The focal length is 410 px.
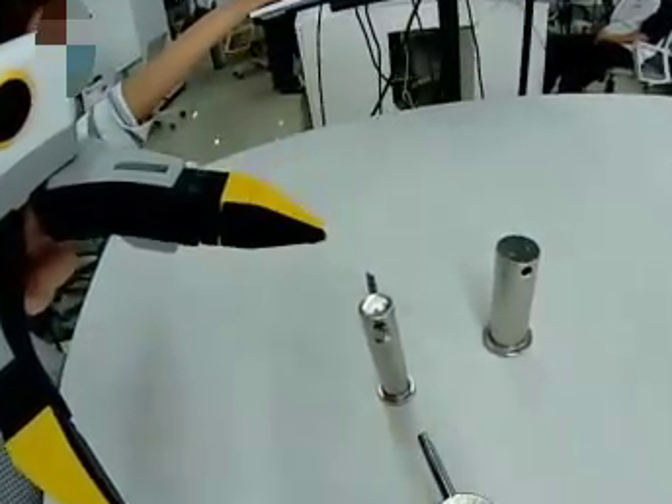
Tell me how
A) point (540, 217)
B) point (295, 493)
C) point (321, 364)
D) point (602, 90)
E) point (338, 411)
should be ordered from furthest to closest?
point (602, 90) > point (540, 217) > point (321, 364) > point (338, 411) > point (295, 493)

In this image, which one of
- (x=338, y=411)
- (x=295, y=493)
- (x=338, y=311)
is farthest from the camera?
(x=338, y=311)

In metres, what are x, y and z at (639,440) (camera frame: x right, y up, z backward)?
(0.140, -0.086, -0.140)

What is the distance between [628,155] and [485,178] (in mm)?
169

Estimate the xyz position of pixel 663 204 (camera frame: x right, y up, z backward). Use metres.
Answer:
(0.270, 0.055, -0.270)

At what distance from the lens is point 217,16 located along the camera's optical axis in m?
0.414

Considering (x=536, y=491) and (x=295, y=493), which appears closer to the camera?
(x=536, y=491)

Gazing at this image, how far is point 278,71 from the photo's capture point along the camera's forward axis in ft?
10.240

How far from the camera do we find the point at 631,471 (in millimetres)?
130

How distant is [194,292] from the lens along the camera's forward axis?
29.7 centimetres

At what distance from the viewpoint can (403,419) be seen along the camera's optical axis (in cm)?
18.4

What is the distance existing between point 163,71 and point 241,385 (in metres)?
0.381

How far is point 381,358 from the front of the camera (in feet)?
0.557

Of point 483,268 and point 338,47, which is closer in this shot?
point 483,268

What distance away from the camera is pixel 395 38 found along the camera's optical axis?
5.629ft

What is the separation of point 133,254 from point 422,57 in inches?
87.59

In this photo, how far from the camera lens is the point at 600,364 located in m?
0.178

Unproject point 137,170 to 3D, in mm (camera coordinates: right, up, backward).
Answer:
(-89, 38, -166)

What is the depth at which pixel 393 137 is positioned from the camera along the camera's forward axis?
0.422m

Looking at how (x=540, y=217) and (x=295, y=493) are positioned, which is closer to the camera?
(x=295, y=493)

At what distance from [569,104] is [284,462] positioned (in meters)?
0.511

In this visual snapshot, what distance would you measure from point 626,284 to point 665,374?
0.071m

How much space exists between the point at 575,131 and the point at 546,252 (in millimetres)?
226
